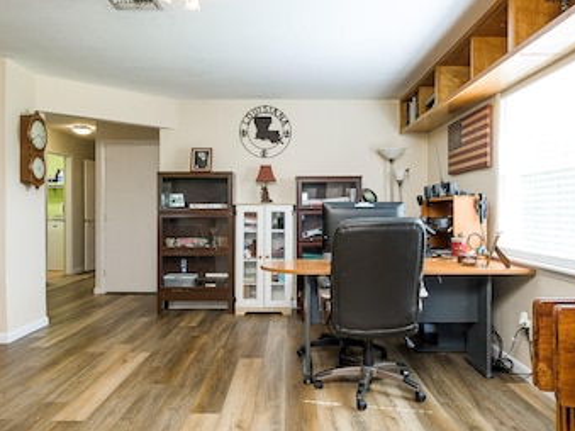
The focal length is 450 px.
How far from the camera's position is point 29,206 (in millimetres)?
4143

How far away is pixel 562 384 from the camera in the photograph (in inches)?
63.6

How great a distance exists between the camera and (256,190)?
16.9 ft

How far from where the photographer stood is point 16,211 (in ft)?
13.0

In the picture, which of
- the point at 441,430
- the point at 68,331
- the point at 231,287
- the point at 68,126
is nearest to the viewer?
the point at 441,430

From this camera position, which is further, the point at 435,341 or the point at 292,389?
the point at 435,341

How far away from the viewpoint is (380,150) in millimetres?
4930

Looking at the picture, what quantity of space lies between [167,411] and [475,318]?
2.08 metres

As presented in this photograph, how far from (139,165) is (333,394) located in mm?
4299

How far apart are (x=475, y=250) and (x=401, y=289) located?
1191 millimetres

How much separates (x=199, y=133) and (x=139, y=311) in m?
2.10

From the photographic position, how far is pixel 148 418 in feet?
7.74

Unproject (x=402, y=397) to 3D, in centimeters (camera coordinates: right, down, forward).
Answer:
(68, 106, 260)

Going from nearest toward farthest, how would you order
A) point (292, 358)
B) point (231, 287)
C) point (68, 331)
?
point (292, 358)
point (68, 331)
point (231, 287)

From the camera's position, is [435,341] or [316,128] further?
[316,128]

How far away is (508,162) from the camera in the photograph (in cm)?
329

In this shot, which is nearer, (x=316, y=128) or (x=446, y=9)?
(x=446, y=9)

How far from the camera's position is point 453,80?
363cm

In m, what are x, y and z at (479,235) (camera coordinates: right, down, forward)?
(1.47, 0.15, 3.38)

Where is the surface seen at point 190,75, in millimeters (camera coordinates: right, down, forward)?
(-908, -1325, 4221)

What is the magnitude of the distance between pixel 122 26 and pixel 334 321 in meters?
2.44

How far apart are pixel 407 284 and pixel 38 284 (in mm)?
3513

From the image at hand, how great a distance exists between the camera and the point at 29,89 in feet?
13.6
